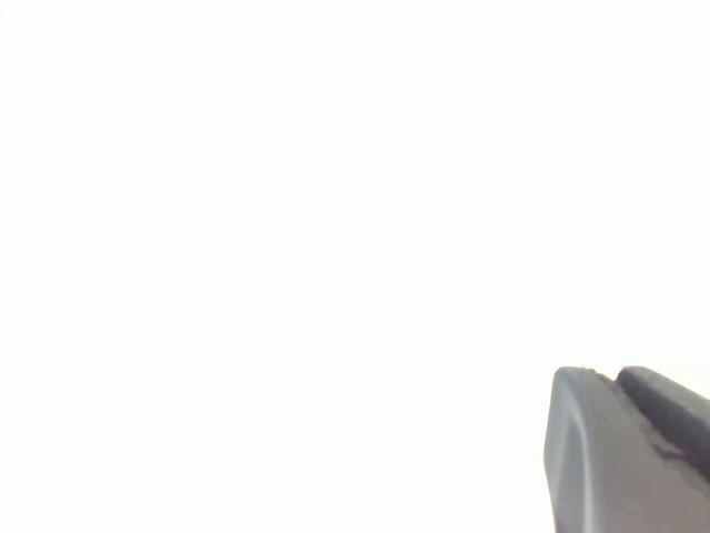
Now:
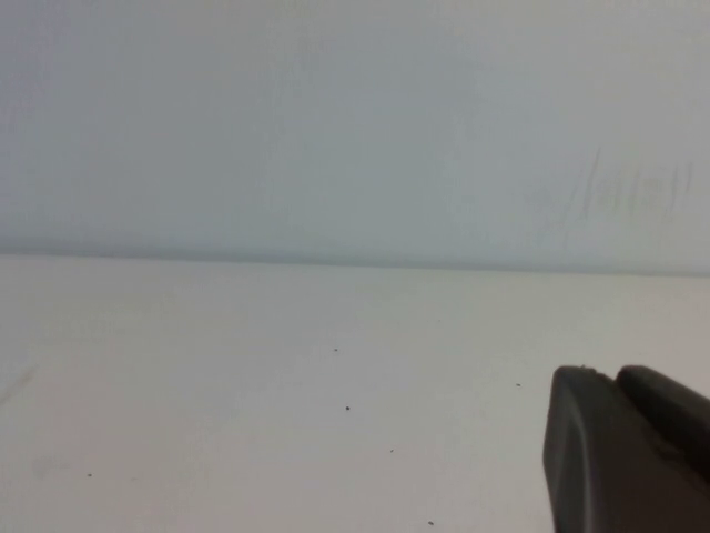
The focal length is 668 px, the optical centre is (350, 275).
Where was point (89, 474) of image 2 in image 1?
out of view
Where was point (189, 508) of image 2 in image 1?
out of view
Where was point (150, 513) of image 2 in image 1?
out of view
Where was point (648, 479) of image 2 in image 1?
on the gripper
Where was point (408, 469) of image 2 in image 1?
out of view
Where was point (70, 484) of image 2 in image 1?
out of view
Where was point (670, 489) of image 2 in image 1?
on the gripper
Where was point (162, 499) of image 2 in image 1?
out of view
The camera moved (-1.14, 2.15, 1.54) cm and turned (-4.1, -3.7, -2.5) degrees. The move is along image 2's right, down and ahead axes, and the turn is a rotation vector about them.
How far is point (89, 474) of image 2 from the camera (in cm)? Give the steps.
Match in image 1: out of view, so can't triangulate
Estimated depth ≈ 47.0 cm
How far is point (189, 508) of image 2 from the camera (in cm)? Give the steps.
Match in image 1: out of view, so can't triangulate
Estimated depth ≈ 43.8 cm
